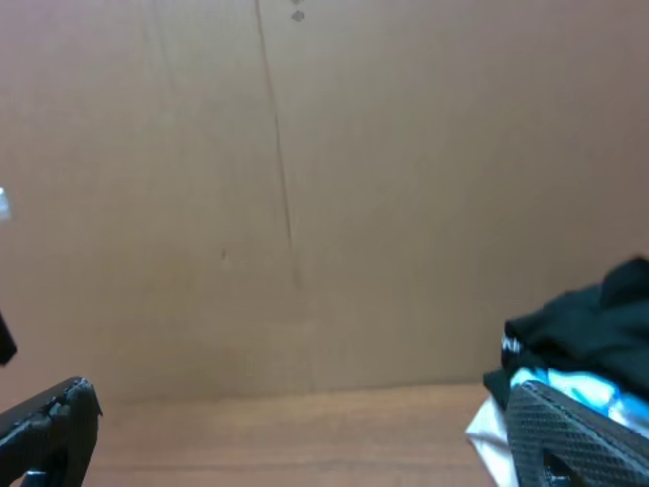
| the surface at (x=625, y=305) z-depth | 0.400 m |
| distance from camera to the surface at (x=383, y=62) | 0.538 m |
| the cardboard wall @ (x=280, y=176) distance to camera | 0.585 m |
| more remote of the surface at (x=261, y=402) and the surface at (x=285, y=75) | The surface at (x=261, y=402) |
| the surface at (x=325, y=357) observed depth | 0.647 m |
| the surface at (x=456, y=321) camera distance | 0.613 m |
